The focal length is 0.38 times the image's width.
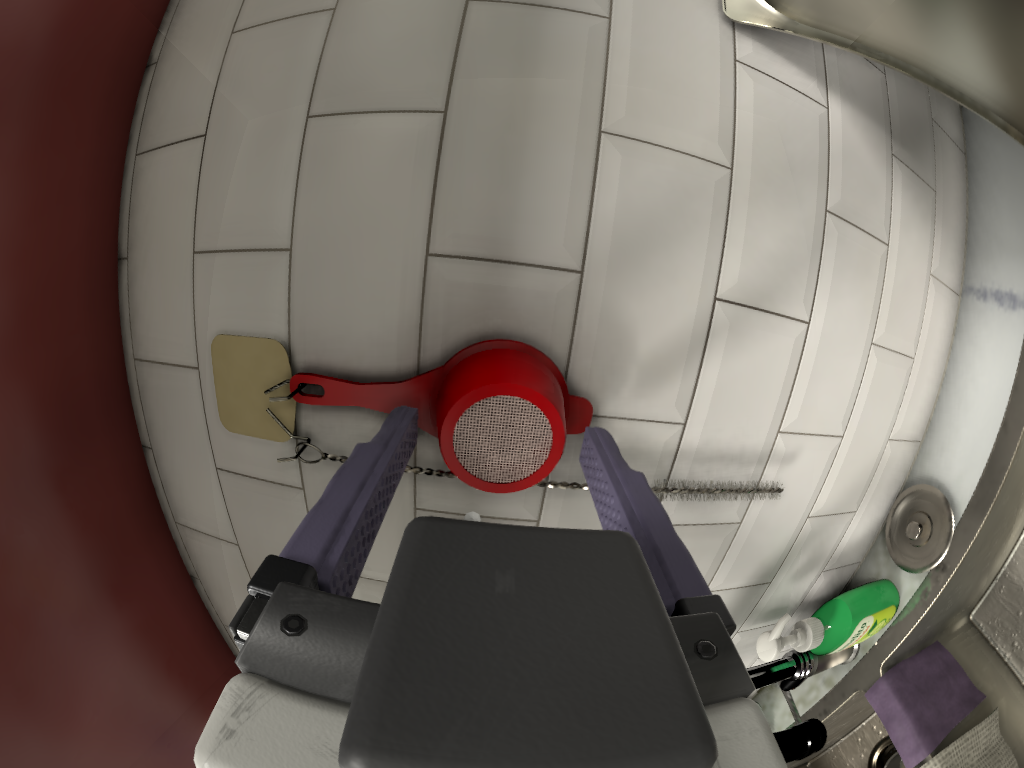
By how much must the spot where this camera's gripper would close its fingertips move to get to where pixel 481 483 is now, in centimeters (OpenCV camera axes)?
(-0.8, 2.1, -0.4)

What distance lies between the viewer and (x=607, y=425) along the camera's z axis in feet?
0.659

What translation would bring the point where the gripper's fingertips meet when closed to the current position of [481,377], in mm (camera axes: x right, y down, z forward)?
(-7, -25, -13)

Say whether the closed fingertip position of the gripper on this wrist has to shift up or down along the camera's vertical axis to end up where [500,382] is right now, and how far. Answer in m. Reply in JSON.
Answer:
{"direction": "up", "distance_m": 0.023}

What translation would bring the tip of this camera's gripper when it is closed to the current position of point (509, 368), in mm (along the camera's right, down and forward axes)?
(4, -28, -8)

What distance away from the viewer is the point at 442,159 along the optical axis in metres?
0.158

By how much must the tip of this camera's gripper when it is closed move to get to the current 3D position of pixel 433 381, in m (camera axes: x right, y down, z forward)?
(-0.032, -0.023, 0.015)

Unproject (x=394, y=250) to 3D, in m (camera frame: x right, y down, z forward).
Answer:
(-0.055, -0.062, 0.170)

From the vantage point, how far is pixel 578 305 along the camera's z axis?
182 mm

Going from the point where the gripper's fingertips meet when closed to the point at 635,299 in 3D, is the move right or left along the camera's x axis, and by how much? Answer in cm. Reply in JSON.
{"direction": "right", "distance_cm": 6.5}

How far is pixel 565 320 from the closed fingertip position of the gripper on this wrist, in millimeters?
62

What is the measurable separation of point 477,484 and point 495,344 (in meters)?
0.063

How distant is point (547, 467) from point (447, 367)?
6.5 cm

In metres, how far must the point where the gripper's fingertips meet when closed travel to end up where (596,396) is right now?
0.057

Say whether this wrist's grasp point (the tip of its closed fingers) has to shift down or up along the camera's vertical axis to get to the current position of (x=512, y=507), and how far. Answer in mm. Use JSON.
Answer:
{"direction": "down", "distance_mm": 49}

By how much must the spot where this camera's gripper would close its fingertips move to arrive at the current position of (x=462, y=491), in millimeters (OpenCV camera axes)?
(-23, 38, 44)

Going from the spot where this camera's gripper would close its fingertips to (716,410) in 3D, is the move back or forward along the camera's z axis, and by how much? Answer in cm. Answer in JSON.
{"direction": "forward", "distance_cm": 3.2}

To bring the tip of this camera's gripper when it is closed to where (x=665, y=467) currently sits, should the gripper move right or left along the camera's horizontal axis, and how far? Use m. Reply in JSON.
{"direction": "right", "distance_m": 0.094}

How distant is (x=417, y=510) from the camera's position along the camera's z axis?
0.217 meters

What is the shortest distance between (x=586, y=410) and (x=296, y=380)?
0.486 ft
